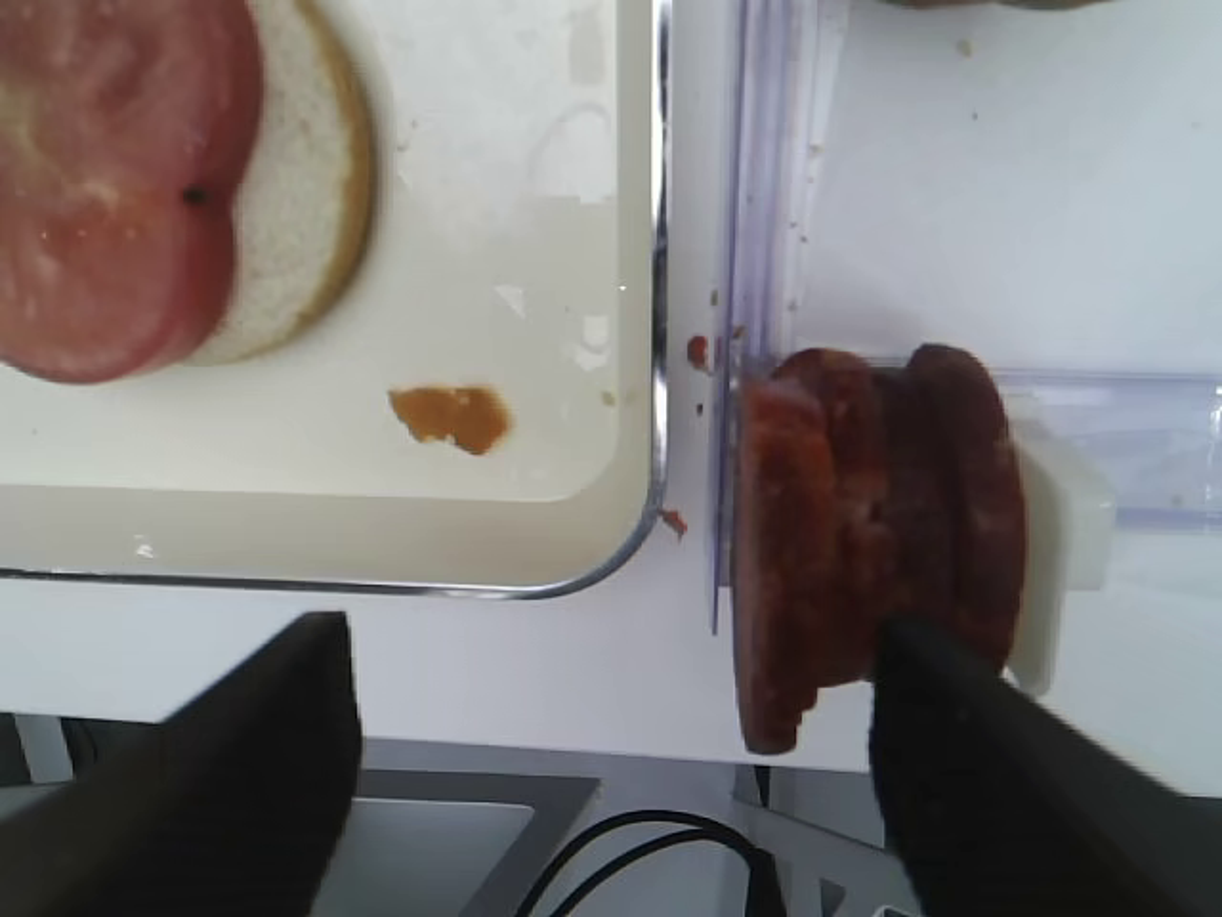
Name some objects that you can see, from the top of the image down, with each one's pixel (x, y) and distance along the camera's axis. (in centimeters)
red tomato slice: [128, 128], 16.3 cm
clear plastic tray: [1032, 193], 17.7 cm
round bread slice: [304, 201], 17.6 cm
white tray: [518, 237], 18.7 cm
round bread slice: [842, 384], 15.2 cm
brown sauce blob: [474, 421], 20.3 cm
round bread slice: [980, 472], 14.4 cm
round bread slice: [785, 541], 13.4 cm

